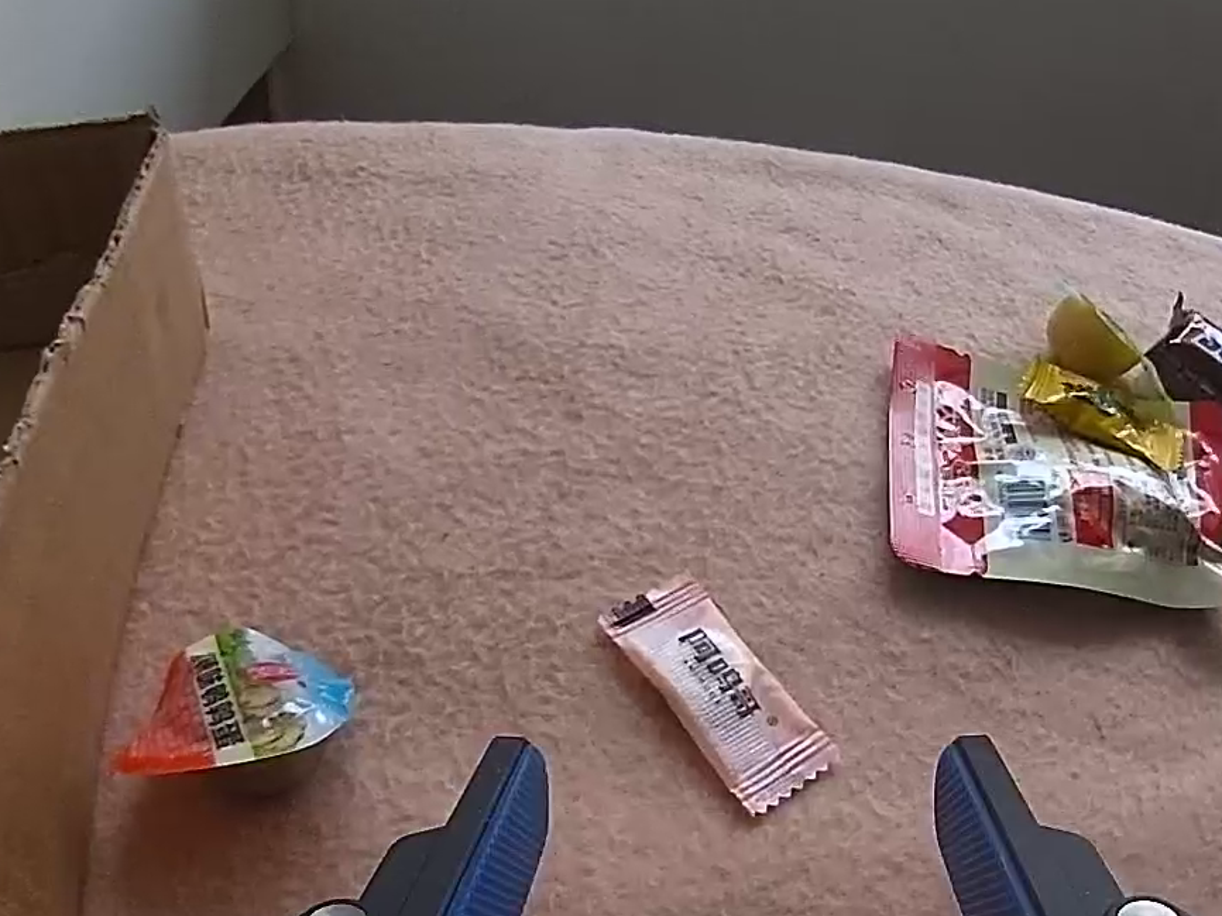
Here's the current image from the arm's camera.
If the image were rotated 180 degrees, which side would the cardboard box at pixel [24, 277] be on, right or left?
right
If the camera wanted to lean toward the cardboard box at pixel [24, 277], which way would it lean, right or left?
left
